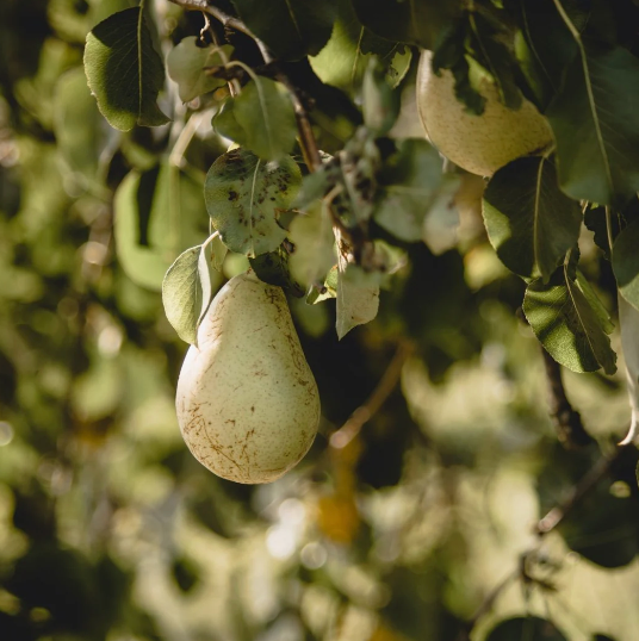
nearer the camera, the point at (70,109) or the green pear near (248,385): The green pear near (248,385).
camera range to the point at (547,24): 451 millimeters.
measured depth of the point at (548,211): 471 millimeters.
